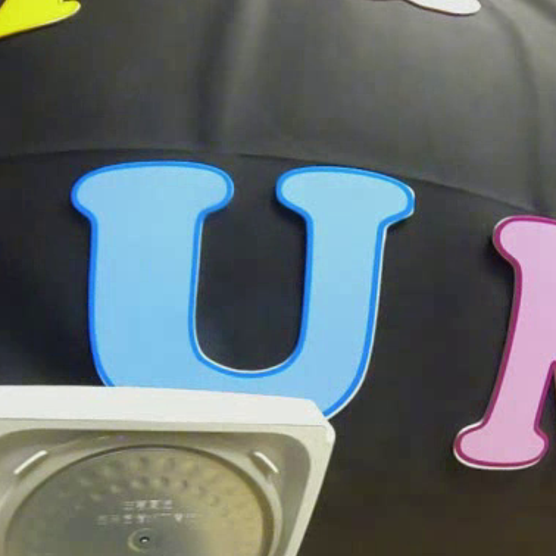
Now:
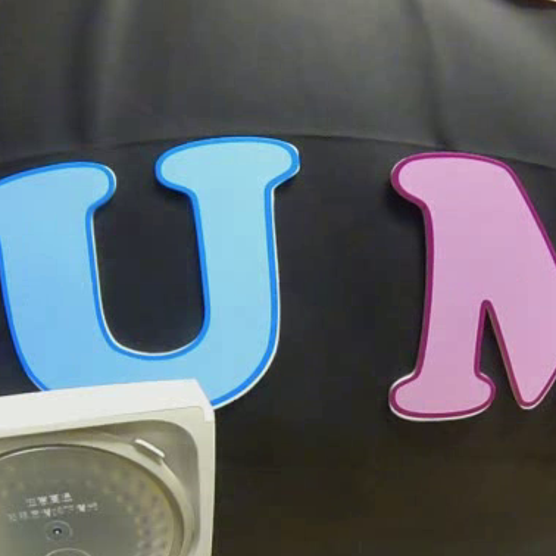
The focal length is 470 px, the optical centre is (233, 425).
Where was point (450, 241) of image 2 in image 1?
[534, 302]
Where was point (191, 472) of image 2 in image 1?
[295, 493]
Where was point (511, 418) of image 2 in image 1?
[555, 473]
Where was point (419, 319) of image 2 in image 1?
[495, 372]
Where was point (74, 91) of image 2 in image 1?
[199, 93]
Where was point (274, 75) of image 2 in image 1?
[400, 119]
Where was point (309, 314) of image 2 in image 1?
[398, 351]
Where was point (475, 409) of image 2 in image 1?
[528, 462]
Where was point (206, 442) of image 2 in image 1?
[320, 463]
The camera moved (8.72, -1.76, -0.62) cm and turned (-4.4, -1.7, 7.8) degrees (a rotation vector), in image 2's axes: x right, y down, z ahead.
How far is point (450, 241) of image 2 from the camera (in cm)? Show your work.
In image 1: (534, 302)
Lens distortion: too large to triangulate
Estimated depth ~ 36.5 cm
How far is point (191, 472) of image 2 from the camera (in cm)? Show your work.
In image 1: (295, 493)
Lens distortion: too large to triangulate
Estimated depth ~ 33.3 cm
